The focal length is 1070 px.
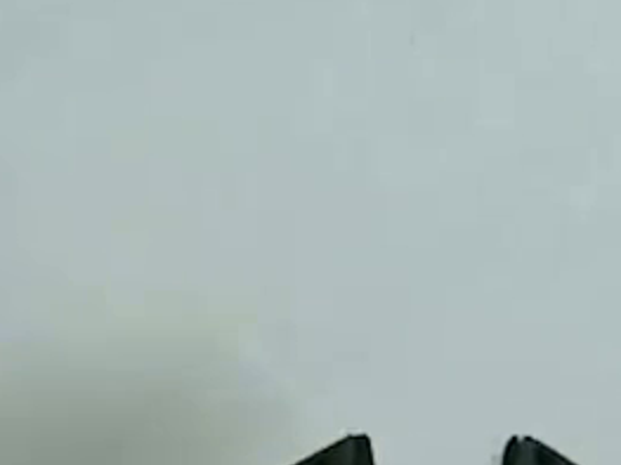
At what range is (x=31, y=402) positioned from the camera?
201 mm

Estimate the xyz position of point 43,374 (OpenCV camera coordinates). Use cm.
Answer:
(-4.9, 2.6, 20.0)

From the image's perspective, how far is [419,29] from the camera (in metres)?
0.189

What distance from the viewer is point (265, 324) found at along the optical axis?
0.198 metres

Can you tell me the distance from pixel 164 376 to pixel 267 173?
4.3 cm

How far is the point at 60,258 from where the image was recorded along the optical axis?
196 millimetres

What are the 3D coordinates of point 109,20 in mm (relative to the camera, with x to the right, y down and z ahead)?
(-34, -36, 189)

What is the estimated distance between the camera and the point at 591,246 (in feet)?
0.640

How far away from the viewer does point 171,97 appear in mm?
191

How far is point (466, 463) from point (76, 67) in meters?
0.101

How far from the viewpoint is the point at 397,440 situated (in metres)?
0.202

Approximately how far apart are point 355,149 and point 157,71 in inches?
1.44

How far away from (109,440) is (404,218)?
0.069 metres

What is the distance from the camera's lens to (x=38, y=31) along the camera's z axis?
0.621 ft

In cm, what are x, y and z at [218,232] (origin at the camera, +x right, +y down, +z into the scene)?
(-1.6, 0.0, 19.5)

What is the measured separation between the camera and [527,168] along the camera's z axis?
0.632 feet

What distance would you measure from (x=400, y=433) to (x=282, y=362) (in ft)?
0.087

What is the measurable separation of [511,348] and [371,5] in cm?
6.7
